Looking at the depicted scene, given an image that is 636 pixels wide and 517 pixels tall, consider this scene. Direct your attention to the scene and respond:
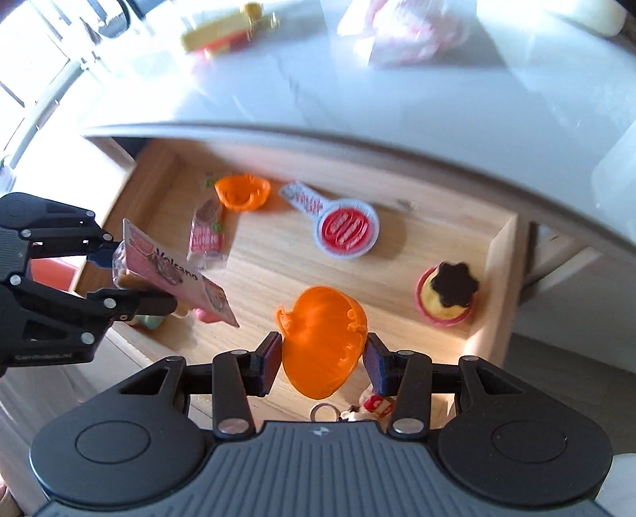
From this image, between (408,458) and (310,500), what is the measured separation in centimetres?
2.1

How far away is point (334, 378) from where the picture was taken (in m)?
0.11

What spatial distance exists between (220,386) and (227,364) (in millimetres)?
13

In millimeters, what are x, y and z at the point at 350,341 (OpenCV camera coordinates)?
(10, 28, 113)

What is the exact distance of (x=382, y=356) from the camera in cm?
9.5

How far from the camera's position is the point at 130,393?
63 mm

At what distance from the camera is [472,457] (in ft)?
0.14

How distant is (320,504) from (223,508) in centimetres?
1.6

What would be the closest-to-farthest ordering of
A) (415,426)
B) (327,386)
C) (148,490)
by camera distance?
1. (148,490)
2. (415,426)
3. (327,386)

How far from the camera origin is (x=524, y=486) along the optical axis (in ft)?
0.10

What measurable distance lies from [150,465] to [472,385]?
0.08 metres

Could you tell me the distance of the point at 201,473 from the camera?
0.132ft

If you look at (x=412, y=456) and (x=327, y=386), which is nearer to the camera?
(x=412, y=456)

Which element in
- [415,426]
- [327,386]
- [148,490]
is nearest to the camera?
[148,490]

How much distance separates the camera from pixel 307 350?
112mm

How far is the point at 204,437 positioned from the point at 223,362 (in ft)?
0.11

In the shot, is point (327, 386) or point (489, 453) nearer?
point (489, 453)

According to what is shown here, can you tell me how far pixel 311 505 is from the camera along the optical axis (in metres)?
0.04

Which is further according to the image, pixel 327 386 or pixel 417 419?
pixel 327 386

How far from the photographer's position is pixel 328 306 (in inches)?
4.59

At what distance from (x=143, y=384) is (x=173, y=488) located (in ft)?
0.14

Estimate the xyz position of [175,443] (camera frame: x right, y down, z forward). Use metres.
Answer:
(-0.031, 0.035, 0.046)

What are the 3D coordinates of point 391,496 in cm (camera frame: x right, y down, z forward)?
(1.1, 3.8, 3.8)
